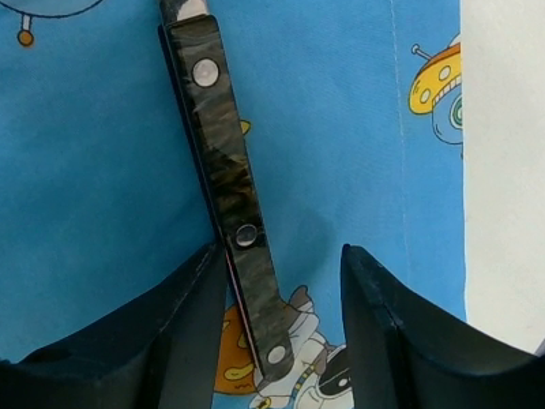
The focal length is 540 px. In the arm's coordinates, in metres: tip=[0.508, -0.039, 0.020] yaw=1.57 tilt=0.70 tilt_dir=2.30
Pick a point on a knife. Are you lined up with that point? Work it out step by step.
Knife: at (218, 124)
Where the gripper would land if lowered vertically: (273, 244)
Offset right in the image ≈ -0.015 m
Offset up in the image ≈ 0.039 m
Image right, in the arm's axes = (cos(yaw), sin(yaw)) = (cos(1.57), sin(1.57)) = (0.001, 1.000)
Image up, in the arm's axes = (-sin(yaw), cos(yaw)) = (-1.000, 0.001)
Move = offset right × image right + offset up × image up = -0.015 × (0.001, 1.000) + 0.039 × (-1.000, 0.001) = (-0.039, -0.015) m
Target = tip + move = (0.508, -0.039) + (-0.039, -0.015) = (0.469, -0.054) m
Length of the move = √((-0.039)² + (-0.015)²) = 0.042 m
Lined up (within 0.02 m)? 0.042 ≥ 0.02, so no
